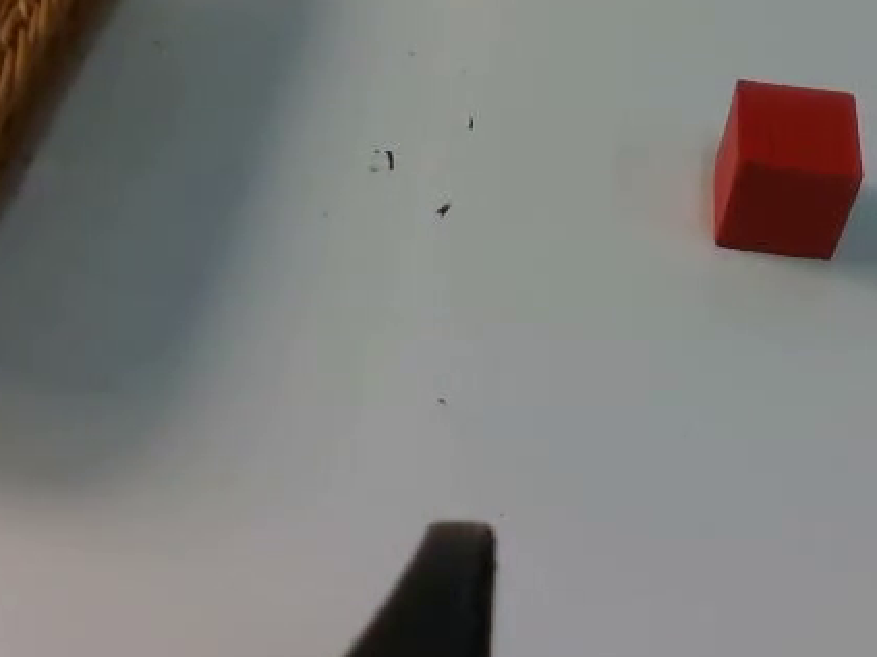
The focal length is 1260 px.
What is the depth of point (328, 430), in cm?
44.8
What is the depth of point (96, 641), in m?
0.392
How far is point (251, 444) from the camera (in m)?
0.442
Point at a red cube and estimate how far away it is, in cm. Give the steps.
Location: (790, 152)
Edge pixels: (779, 254), (798, 87)
Apparent span = √((798 − 779)² + (254 − 87)²) = 168 px
Actual span ≈ 6.8 cm
Distance = focal length × actual span / apparent span = 1260 × 6.8 / 168 = 51.0 cm
